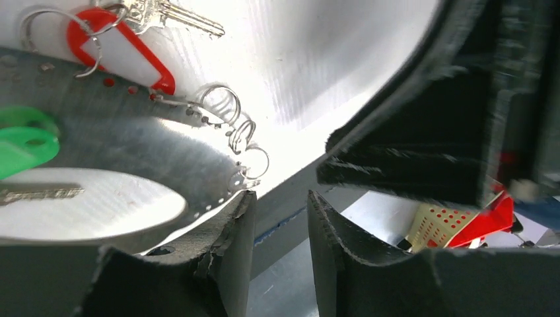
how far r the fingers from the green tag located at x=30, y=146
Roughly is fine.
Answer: 11 cm
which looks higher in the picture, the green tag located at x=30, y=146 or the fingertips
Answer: the green tag located at x=30, y=146
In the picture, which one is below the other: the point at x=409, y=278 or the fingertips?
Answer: the point at x=409, y=278
